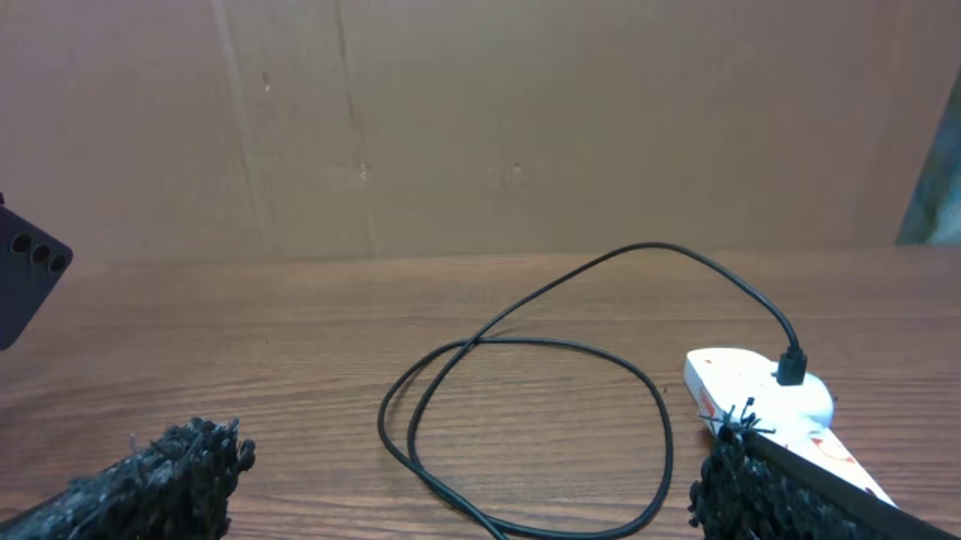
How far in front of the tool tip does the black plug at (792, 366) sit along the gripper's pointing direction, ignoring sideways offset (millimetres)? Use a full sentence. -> To be level with the black plug at (792, 366), the gripper must still advance 166 millimetres.
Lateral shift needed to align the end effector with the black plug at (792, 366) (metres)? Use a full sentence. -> To line the gripper up with the black plug at (792, 366), it needs to move 0.186 metres to the right.
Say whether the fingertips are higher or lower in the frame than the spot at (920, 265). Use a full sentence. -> In the frame, the fingertips appear lower than the spot at (920, 265).
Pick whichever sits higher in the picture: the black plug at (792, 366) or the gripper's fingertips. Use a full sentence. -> The black plug at (792, 366) is higher in the picture.
